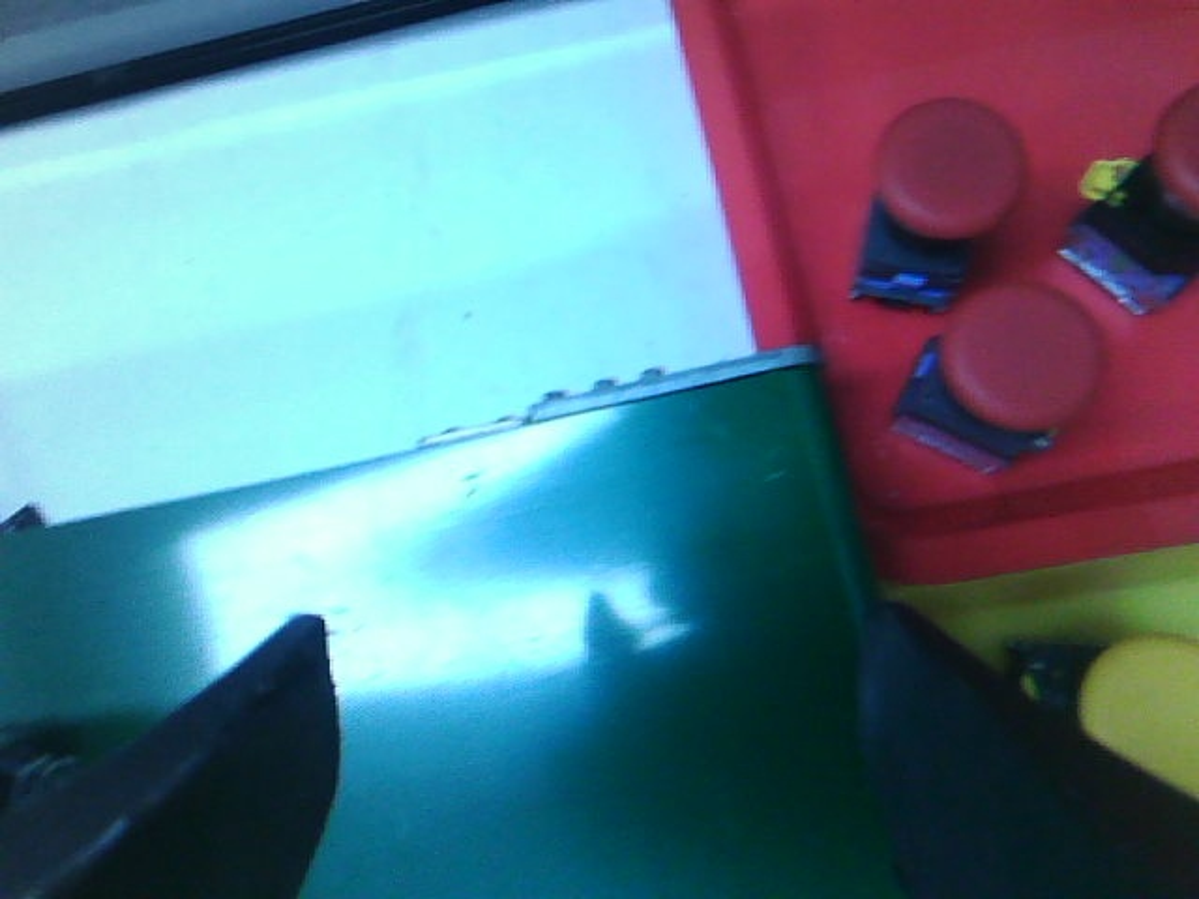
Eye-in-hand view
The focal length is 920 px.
Q1. Tell me how far it is between the red tray located at [800, 79] and the red button located at [950, 158].
(a) 2 in
(b) 8 in
(c) 4 in
A1. (c)

Q2. 0.7 in wide hole, the red button located at [950, 158] pass or not
(a) Yes
(b) No
A2. (b)

Q3. Which sits closer to the camera, the red tray located at [800, 79] or the red button located at [950, 158], in this frame?
(a) the red button
(b) the red tray
A3. (a)

